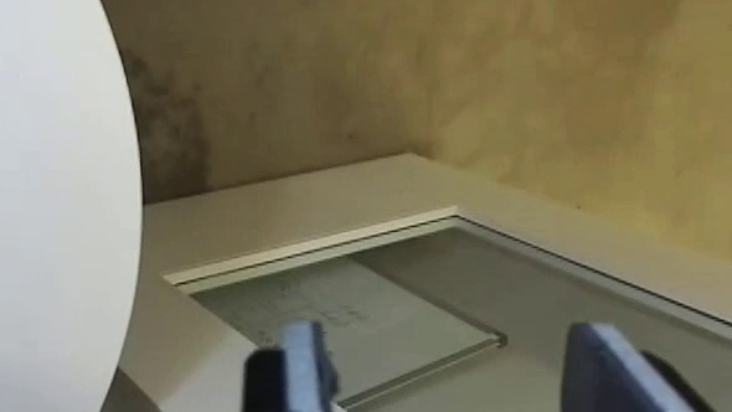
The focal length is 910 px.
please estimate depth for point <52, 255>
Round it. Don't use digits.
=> seventy-seven centimetres
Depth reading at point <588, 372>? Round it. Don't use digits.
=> seventeen centimetres
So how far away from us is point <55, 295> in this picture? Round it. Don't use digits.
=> seventy-eight centimetres
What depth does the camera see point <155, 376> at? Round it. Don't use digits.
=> one hundred one centimetres
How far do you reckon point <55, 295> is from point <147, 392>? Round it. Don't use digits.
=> twenty-four centimetres
